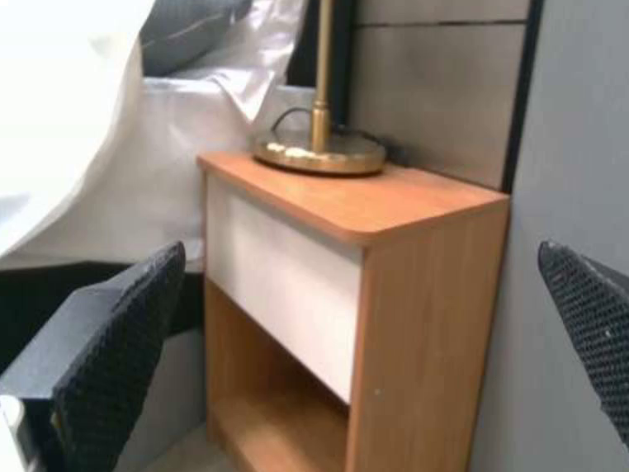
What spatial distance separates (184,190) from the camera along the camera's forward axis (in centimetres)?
68.7

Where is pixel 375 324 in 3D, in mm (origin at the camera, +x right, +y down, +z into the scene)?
(67, 73, 442)

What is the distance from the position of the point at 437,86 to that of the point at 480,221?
0.23 meters

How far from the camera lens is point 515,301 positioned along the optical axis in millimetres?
624

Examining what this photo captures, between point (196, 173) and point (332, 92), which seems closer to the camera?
point (196, 173)

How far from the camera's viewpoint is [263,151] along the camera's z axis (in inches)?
24.86

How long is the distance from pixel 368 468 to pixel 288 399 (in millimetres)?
365

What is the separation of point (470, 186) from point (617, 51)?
23.2 cm

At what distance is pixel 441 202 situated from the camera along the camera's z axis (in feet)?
1.75

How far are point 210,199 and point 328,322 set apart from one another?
308mm

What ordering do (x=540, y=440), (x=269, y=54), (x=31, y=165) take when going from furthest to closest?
1. (x=269, y=54)
2. (x=540, y=440)
3. (x=31, y=165)

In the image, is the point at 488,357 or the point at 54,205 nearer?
the point at 54,205

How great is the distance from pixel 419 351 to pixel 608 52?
0.37m

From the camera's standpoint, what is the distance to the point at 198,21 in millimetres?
677

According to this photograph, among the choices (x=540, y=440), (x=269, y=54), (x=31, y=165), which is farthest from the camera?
(x=269, y=54)

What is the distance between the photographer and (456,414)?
2.099 feet

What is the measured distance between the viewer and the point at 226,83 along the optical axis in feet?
2.30

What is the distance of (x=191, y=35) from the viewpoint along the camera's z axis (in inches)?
27.26

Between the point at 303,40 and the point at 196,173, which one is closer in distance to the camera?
the point at 196,173

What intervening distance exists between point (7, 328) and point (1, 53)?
0.28m

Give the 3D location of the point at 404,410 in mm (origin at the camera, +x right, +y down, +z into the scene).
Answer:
(118, 173, 525)

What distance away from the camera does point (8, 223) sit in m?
0.47

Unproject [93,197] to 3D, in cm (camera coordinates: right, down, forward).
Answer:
(-31.7, -4.1, 58.3)
